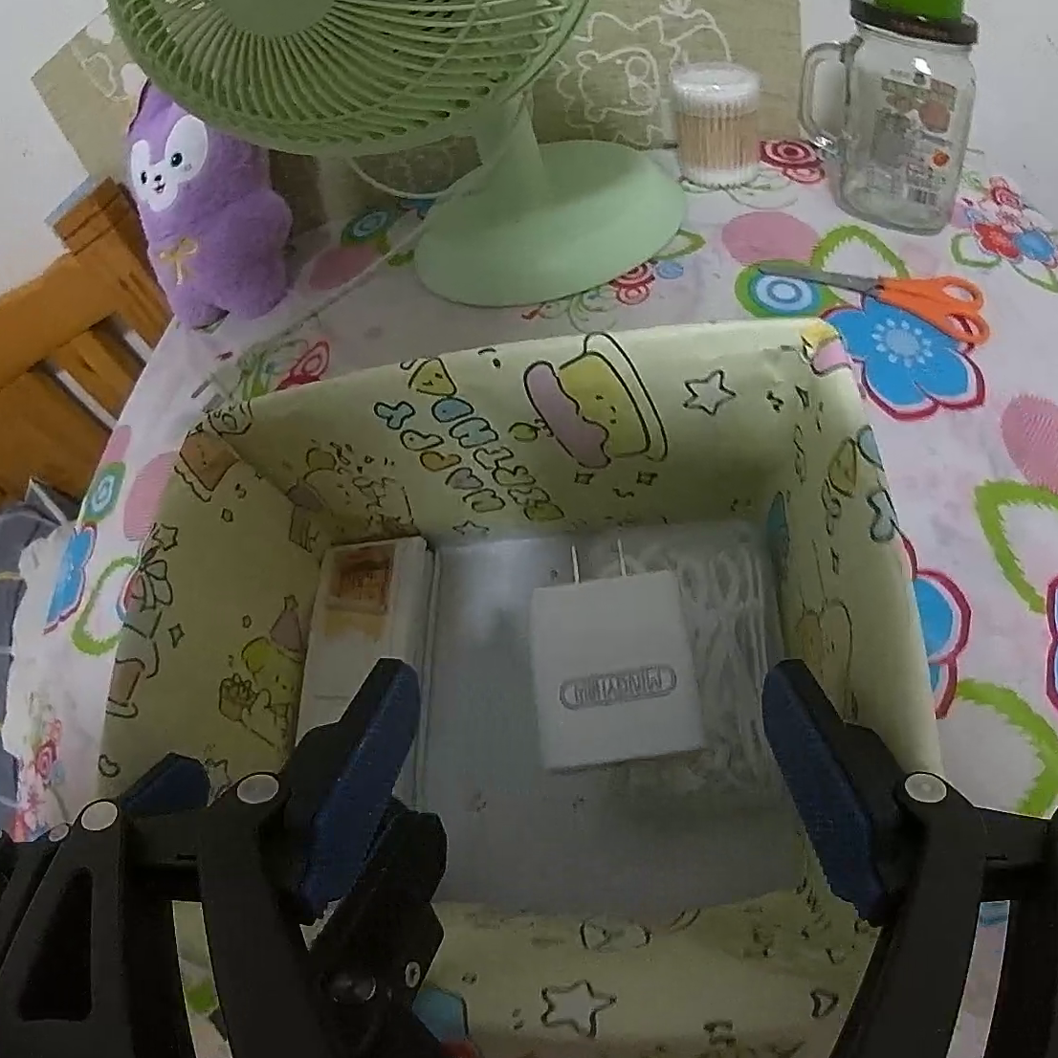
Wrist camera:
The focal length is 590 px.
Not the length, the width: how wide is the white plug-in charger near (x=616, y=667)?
Somewhere near 1.5 inches.
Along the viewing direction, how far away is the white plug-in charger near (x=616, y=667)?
It's about 5.3 inches away.
